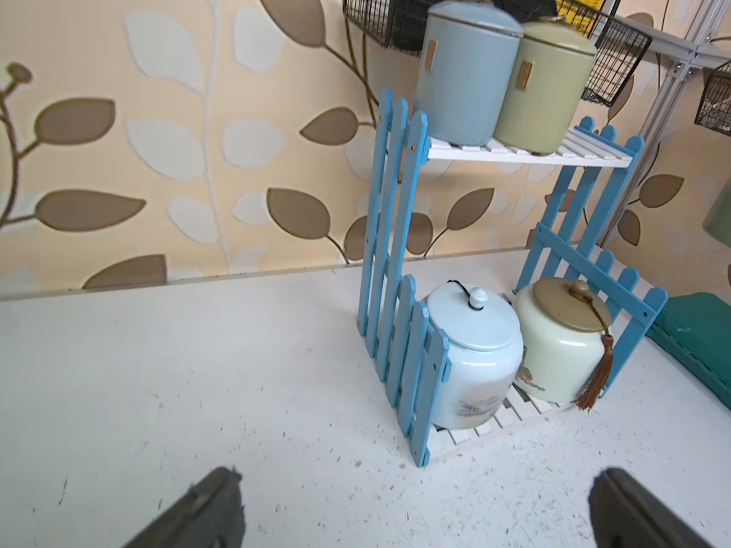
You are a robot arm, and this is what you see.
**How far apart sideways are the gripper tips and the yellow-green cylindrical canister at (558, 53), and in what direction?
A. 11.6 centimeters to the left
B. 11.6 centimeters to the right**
B. 11.6 centimeters to the right

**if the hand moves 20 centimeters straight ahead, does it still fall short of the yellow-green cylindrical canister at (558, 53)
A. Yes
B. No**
A. Yes

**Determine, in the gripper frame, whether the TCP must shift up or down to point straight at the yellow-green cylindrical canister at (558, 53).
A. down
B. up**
B. up

